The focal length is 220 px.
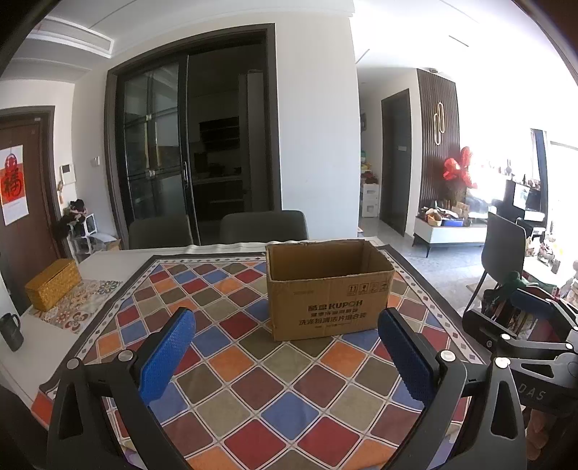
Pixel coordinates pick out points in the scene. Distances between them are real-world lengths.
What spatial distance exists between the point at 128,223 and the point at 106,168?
583 mm

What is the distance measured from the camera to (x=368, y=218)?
3670 mm

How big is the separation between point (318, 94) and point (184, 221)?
48.37 inches

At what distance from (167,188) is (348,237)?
1.559 metres

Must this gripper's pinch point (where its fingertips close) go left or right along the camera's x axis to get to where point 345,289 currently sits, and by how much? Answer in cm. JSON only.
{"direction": "right", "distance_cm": 10.1}

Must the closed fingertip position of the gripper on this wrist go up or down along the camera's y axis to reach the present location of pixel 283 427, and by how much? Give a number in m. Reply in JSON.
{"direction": "down", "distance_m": 0.231}

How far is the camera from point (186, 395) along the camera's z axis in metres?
0.287

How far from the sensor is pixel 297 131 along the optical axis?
4.606 ft

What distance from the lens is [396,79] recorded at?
2206mm

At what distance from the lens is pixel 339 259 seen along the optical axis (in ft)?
1.662

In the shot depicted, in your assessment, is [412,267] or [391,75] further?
[391,75]

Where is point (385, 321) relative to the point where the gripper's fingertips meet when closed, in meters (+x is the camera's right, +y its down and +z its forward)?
(0.051, 0.004, -0.029)

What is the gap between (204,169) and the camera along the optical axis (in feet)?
11.168

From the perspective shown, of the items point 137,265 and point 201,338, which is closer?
point 201,338

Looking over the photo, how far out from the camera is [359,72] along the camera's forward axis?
2.345 metres

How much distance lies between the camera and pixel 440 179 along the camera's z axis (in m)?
2.207

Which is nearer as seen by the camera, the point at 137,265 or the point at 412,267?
the point at 412,267

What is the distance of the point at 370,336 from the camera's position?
0.411m

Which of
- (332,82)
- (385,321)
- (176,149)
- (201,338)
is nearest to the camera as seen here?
(385,321)

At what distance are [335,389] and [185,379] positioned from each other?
0.867ft

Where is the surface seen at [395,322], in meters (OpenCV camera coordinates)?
(0.052, 0.036, 0.093)

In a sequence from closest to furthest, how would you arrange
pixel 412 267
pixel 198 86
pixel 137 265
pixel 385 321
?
pixel 385 321
pixel 412 267
pixel 137 265
pixel 198 86

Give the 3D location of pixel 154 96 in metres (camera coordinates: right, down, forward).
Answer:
(-1.113, -1.261, 1.308)

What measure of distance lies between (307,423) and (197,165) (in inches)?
151.76

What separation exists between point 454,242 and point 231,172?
3387 mm

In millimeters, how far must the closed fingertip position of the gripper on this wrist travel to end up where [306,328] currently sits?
299

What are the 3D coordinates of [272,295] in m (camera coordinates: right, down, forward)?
(-0.023, 0.082, 0.363)
